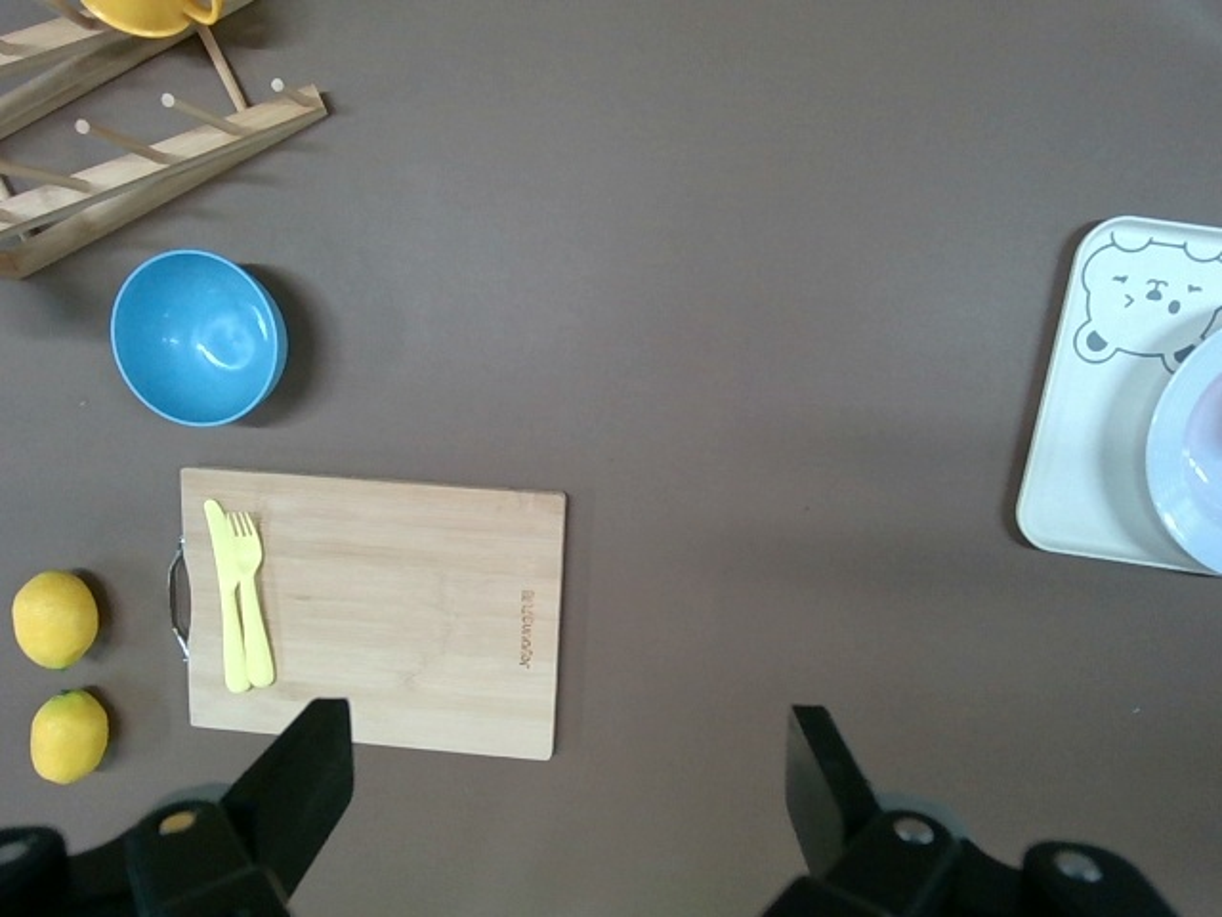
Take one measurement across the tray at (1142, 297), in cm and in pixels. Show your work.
True size ≈ 27.4 cm
Opposite edges: (1114, 561), (1126, 217)
Apparent size = √((1126 − 1114)² + (561 − 217)²) = 344 px
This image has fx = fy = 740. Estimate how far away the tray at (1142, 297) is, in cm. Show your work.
Distance from the camera = focal length × true size ÷ apparent size = 740 × 27.4 ÷ 344 = 58.9 cm
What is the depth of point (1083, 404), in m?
0.59
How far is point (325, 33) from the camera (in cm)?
57.7
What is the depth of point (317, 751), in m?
0.13
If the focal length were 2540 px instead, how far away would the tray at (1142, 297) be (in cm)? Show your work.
Distance from the camera = focal length × true size ÷ apparent size = 2540 × 27.4 ÷ 344 = 202.3 cm
